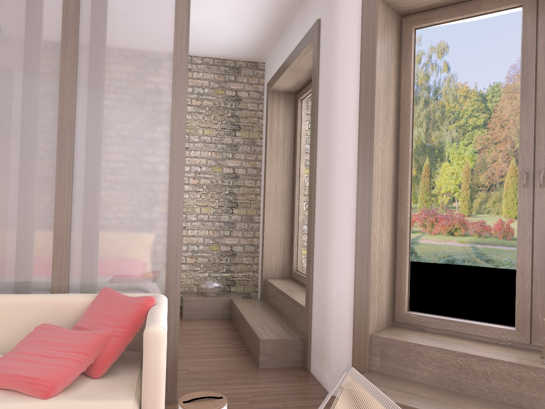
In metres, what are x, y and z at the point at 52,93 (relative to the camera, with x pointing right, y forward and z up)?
(-1.41, 3.04, 0.71)

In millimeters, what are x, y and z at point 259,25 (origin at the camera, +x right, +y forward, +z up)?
(-132, 4971, 1880)

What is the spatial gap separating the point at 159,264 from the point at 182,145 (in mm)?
810

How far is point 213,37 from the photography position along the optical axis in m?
5.33

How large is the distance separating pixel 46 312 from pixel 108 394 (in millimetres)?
863

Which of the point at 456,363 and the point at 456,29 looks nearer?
the point at 456,363

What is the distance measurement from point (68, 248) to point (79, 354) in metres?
0.93

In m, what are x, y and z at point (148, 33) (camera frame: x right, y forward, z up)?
(-0.82, 3.13, 1.13)

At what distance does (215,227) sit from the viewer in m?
6.02

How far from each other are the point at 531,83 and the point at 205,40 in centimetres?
365

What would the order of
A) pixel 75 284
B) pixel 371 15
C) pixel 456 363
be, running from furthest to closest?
1. pixel 371 15
2. pixel 75 284
3. pixel 456 363

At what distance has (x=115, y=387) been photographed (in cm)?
221

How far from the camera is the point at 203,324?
533 cm

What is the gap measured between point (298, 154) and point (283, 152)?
21 centimetres

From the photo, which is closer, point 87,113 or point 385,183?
point 87,113

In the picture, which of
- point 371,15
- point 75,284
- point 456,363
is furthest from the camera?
point 371,15

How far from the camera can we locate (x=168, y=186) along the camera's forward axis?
3.13m

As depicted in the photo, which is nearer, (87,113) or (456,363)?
(456,363)

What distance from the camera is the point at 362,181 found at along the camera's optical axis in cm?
321

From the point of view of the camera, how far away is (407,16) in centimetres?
347

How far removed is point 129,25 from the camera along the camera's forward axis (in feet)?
10.2

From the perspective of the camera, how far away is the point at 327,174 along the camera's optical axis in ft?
11.8

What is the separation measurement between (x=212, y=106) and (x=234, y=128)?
399 mm
